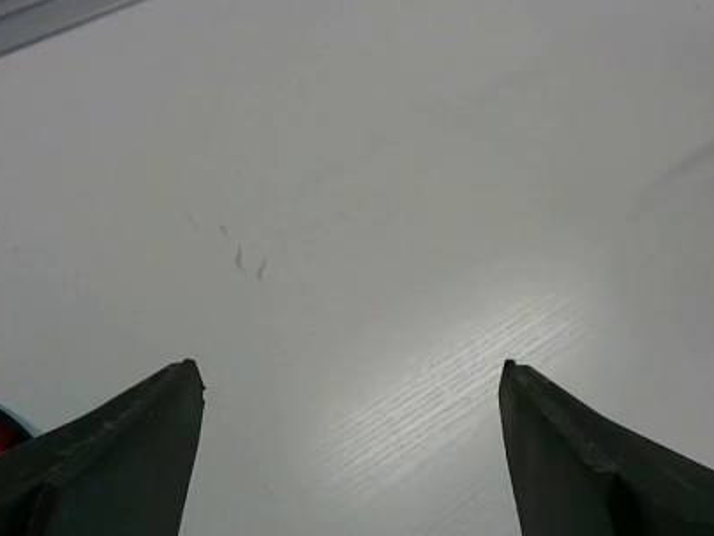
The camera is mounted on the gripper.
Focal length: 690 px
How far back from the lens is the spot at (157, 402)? 0.123 m
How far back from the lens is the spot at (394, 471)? 0.423 m
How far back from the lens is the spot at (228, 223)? 0.471 m
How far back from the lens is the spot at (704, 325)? 0.494 m
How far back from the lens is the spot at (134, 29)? 0.520 m
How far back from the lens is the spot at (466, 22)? 0.569 m
